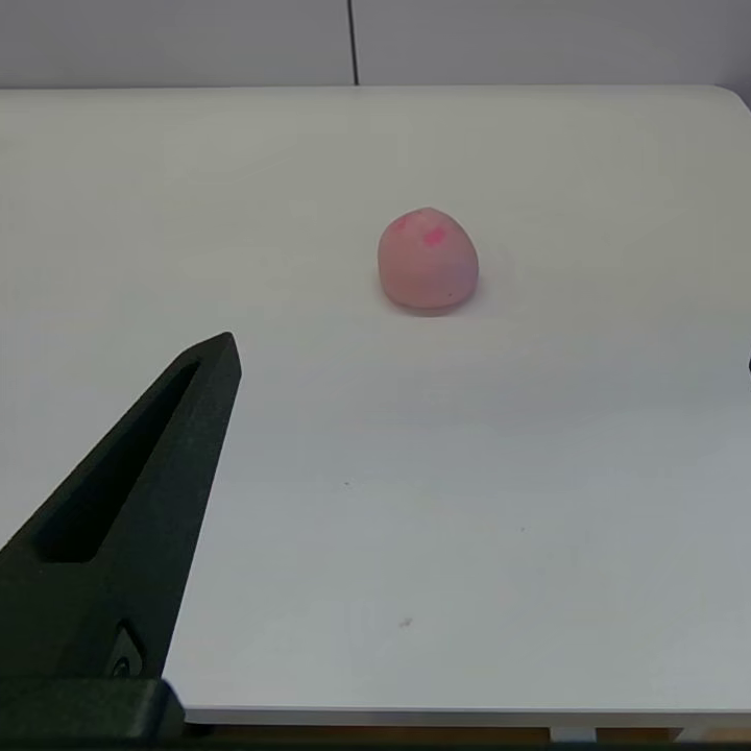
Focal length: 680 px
**Question:** Estimate the peach's real width, not how big it looks in the image. Measure in millimetres. Leave out the unit.
**Answer:** 59

